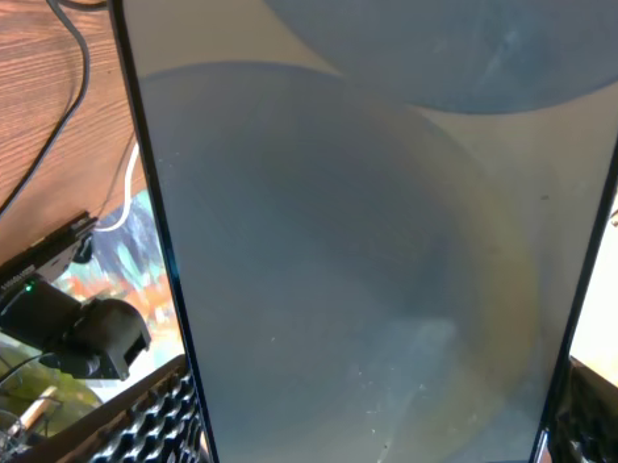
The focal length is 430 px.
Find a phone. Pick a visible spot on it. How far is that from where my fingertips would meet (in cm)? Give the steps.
Where the fingertips would meet: pixel (355, 378), depth ≈ 9.5 cm
Phone: pixel (385, 253), depth ≈ 7.9 cm
Forward = object depth − fingertip depth = 7.9 − 9.5 = -1.6 cm
Right of the fingertips ≈ 0.6 cm
Down from the fingertips ≈ -2.9 cm
Straight-line distance = √(forward² + right² + down²) = √((-1.6)² + 0.6² + (-2.9)²) = 3.4 cm
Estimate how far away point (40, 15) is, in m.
0.288
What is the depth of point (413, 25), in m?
0.064
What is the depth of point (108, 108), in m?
0.460
